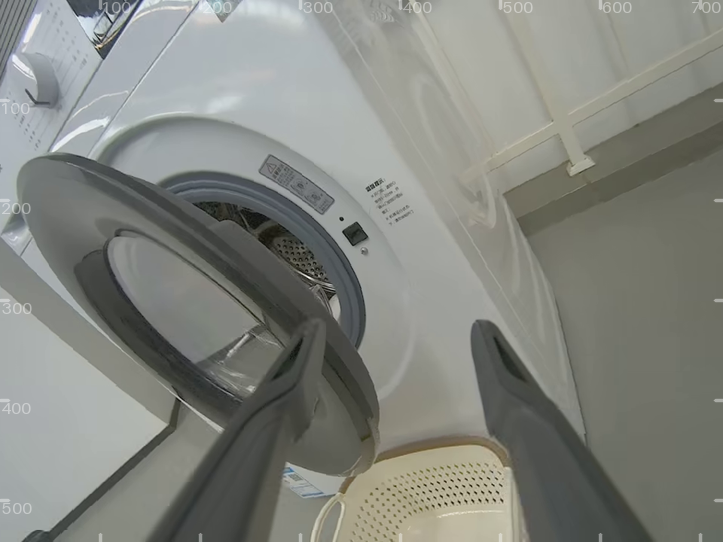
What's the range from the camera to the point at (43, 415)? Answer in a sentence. It's about 1688 millimeters away.
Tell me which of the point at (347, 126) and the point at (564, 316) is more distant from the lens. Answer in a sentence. It would be the point at (564, 316).
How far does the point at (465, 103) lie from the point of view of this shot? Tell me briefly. Estimated at 1220 millimeters.
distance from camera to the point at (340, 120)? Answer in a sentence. It's about 350 millimeters away.
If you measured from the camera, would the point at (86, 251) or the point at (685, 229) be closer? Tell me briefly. The point at (86, 251), by the look of it.
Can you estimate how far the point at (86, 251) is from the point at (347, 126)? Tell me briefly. About 357 millimeters apart.
